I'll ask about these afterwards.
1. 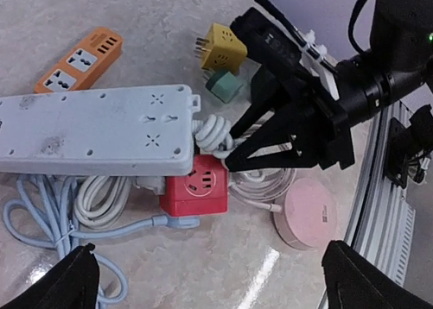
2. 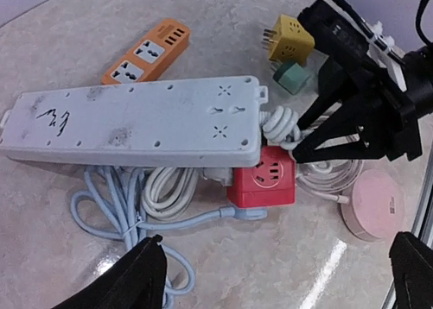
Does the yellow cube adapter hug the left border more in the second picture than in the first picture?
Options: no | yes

no

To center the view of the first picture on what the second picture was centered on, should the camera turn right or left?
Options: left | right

left

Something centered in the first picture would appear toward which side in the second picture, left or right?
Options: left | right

right

